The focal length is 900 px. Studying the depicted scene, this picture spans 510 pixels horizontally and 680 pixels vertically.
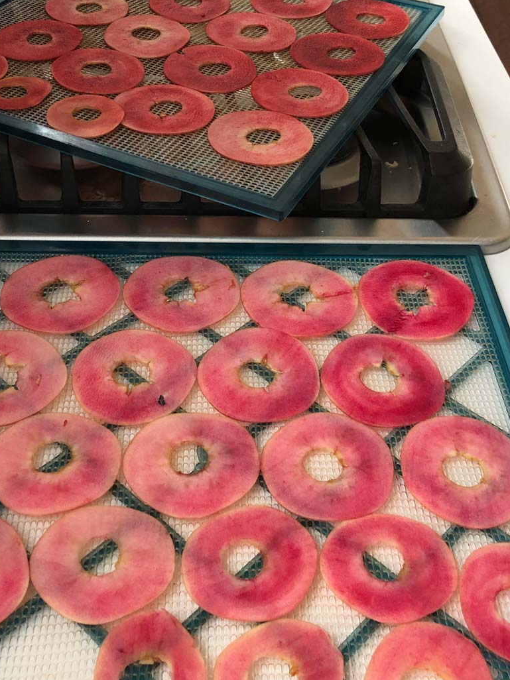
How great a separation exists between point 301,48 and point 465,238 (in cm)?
24

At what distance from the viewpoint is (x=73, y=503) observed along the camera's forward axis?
49cm

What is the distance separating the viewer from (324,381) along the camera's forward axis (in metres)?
0.56

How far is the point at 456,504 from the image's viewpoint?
50cm

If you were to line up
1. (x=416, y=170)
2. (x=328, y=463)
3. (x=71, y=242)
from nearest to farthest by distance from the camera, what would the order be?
(x=328, y=463), (x=71, y=242), (x=416, y=170)

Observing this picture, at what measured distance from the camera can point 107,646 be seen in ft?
1.42

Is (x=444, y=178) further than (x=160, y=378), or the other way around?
(x=444, y=178)

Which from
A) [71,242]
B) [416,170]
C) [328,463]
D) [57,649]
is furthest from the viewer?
[416,170]

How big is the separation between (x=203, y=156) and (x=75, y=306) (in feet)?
0.51

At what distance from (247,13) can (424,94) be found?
0.60 ft

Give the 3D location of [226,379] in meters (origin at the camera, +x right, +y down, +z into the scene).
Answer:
(-0.02, 0.02, 0.55)

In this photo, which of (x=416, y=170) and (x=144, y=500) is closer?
(x=144, y=500)

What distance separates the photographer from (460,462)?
528 millimetres

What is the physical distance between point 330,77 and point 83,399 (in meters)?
0.37

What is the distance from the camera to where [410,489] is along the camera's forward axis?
0.51 metres

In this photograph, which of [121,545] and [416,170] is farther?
[416,170]

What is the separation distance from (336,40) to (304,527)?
1.57 ft

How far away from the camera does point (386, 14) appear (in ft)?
2.74

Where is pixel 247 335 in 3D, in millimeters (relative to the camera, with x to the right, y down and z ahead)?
(-5, -3, 583)

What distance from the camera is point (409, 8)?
0.85 meters

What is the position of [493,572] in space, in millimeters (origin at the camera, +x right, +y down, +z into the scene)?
(119, 115, 472)

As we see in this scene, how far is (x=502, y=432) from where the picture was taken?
0.54 m

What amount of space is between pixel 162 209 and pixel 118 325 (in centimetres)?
13
